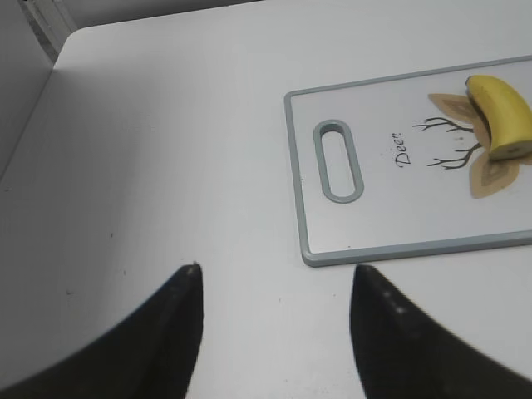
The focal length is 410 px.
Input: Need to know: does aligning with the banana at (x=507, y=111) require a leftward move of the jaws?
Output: no
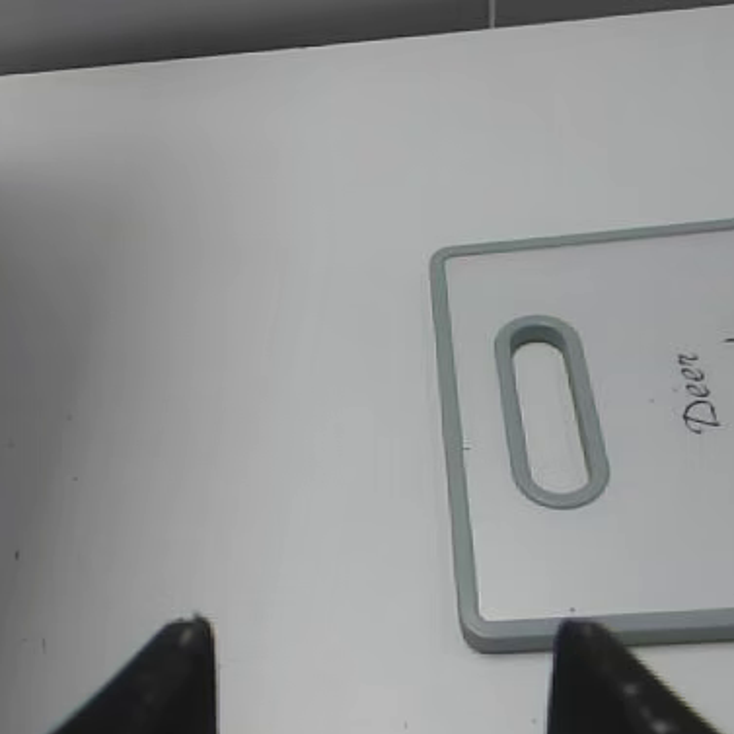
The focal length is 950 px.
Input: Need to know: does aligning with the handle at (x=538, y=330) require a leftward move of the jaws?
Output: no
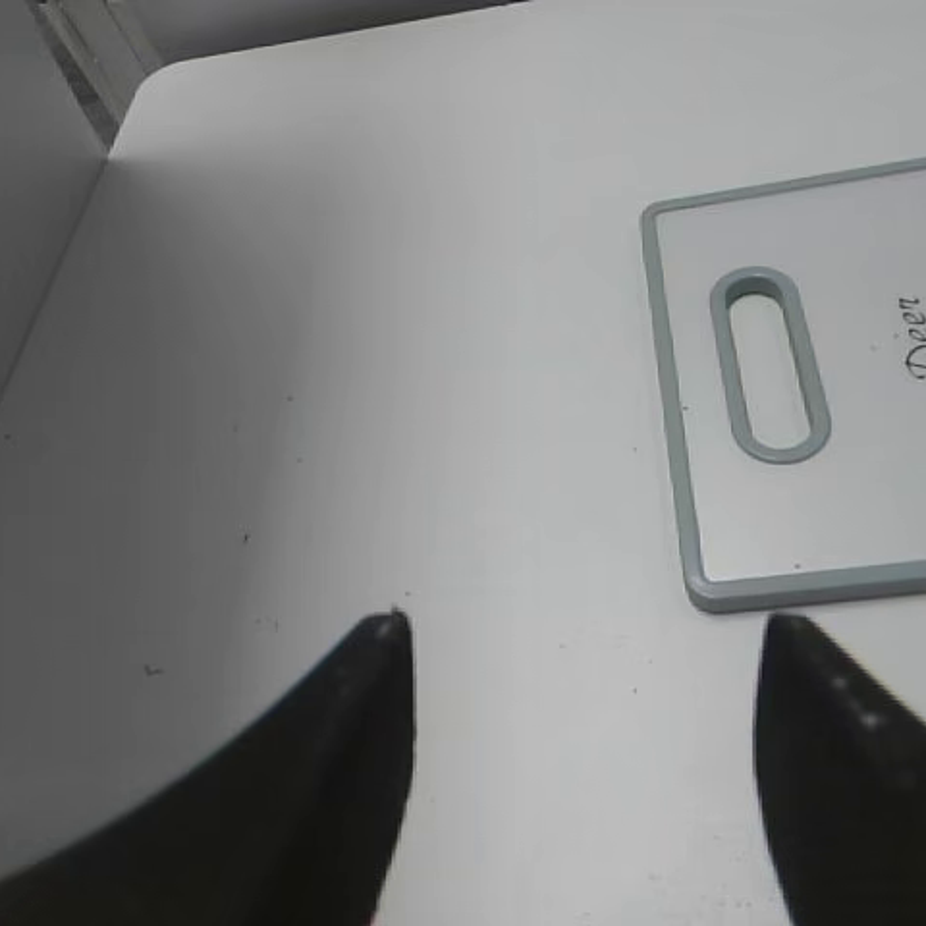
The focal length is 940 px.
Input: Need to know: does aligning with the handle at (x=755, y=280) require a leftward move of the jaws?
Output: no
